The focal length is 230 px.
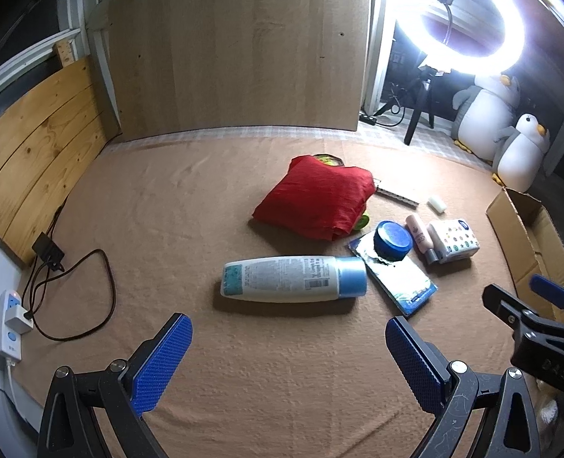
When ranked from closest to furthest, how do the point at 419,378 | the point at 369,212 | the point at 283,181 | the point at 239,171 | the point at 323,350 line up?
the point at 419,378 < the point at 323,350 < the point at 283,181 < the point at 369,212 < the point at 239,171

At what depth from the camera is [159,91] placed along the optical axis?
393mm

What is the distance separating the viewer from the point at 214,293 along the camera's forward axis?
0.234 meters

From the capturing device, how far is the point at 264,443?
0.458 ft

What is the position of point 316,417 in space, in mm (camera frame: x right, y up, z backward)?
(29, -164, -155)

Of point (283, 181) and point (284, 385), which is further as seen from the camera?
point (283, 181)

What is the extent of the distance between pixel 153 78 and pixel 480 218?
0.693 m

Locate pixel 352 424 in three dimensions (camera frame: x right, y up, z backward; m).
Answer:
(0.062, -0.173, -0.148)

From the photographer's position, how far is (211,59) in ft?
1.168

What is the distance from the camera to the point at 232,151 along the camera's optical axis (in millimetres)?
391

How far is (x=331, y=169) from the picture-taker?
262 mm

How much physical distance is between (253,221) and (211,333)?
0.144 meters

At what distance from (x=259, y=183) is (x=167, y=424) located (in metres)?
0.323

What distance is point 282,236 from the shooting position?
27.8cm

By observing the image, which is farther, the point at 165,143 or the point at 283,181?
the point at 165,143

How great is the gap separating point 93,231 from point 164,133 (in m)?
0.281

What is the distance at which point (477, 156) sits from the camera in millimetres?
432

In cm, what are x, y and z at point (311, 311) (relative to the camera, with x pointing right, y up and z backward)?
(2.9, -8.1, -22.1)

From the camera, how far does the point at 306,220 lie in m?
0.248

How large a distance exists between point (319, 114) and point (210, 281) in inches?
14.76

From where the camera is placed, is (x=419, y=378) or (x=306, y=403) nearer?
(x=419, y=378)

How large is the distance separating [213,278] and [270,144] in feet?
0.866

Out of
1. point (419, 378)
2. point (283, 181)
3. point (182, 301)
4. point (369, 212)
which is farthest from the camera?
point (369, 212)
